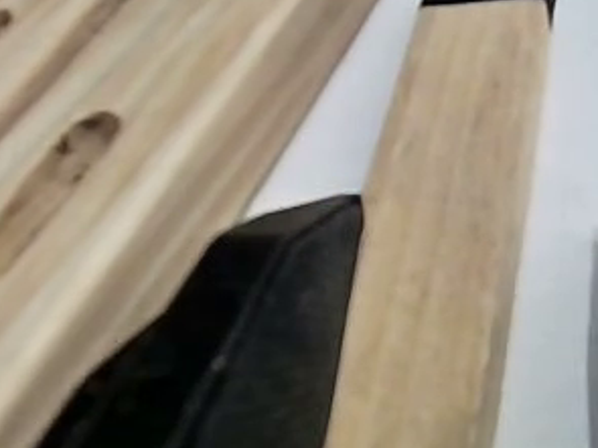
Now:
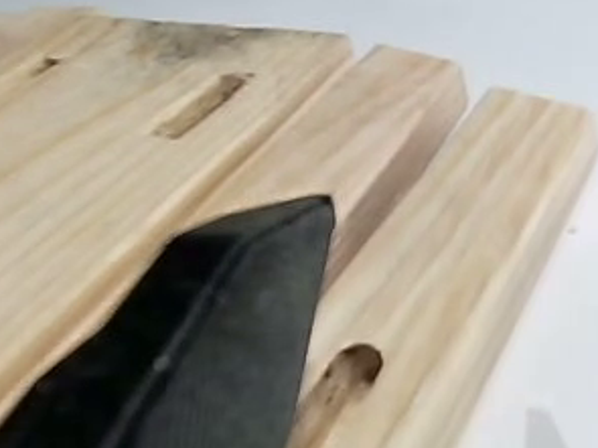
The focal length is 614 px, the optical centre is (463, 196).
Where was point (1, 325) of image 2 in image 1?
out of view
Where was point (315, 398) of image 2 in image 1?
[48, 176]
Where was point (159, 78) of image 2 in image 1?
out of view
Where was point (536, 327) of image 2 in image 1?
[341, 85]
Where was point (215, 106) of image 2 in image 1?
out of view
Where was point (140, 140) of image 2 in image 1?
out of view
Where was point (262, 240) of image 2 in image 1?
on the gripper
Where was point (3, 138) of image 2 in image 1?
out of view
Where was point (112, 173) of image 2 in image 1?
out of view
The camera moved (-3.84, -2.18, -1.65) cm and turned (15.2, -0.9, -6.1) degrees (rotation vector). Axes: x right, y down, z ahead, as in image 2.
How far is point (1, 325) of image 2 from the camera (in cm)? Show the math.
In image 1: out of view, so can't triangulate
Depth by eye ≈ 12.9 cm
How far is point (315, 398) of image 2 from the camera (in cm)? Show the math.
In image 1: (48, 176)
Lens distortion: small
With the camera's turn undone = (48, 176) rotated by (-15.2, 0.9, 6.1) degrees = (51, 296)
Parallax in x = 51 − 315 = -264 px
Pixels from centre = 51 − 463 = -412 px
Depth = (focal length × move right − pixels from centre × move ahead) ÷ parallax = (614 × (-3.84) − (-412) × (-1.65)) ÷ (-264) = (-2357.76 − 679.8) ÷ (-264) = -3037.56 ÷ (-264) = 11.5 cm
